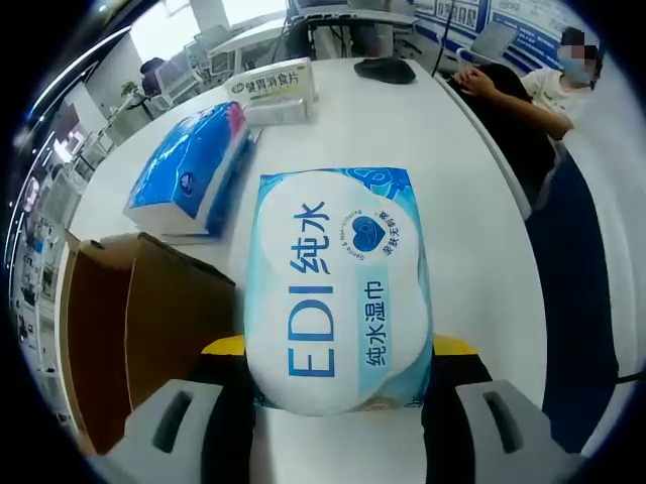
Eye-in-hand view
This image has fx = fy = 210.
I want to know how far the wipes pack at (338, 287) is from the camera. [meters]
It's about 0.084 m away.

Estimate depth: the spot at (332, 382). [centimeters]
Looks like 7.0 cm.

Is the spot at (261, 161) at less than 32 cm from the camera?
yes

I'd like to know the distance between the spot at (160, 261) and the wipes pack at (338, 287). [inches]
Close to 3.3 in.

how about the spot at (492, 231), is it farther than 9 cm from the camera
yes

